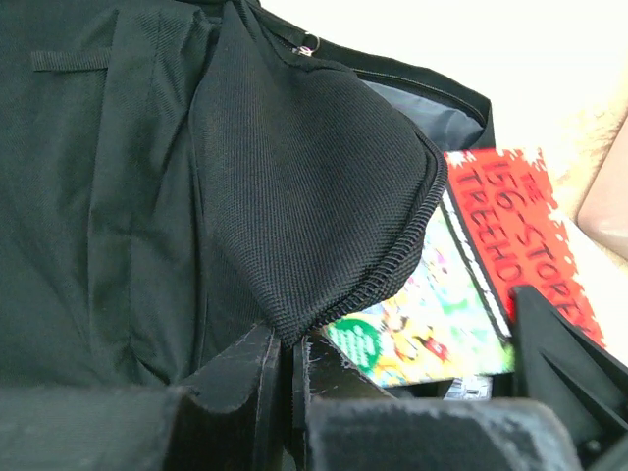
Input: How far into the scene is the surface at 85,134, counting from the camera? Round it.
Output: 11 inches.
Input: Can you tell how far the surface at 268,221 is from the camera? Round it.
Output: 6 inches.
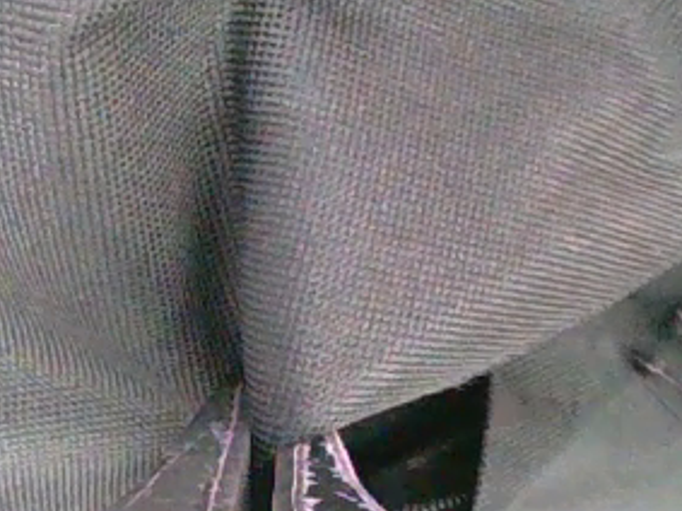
Input: How far into the scene is the surface at 177,126, counting from the camera? Round it.
Output: 5 inches.
Input: Can you tell how far the surface at 285,386 is from the camera? Round it.
Output: 5 inches.
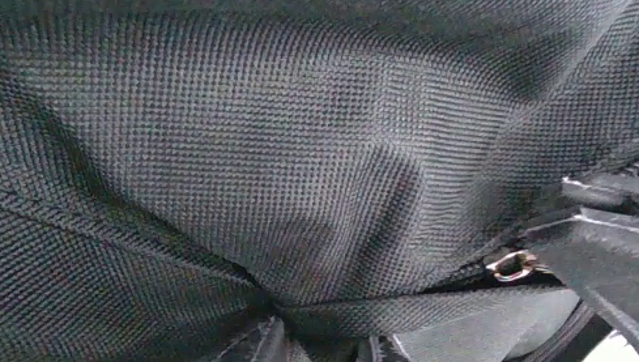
Input: How far into the scene is the surface at 366,164, counting from the camera? Round it.
Output: 4 inches.
Input: Can you tell how far the surface at 637,37 is from the camera? Round it.
Output: 5 inches.
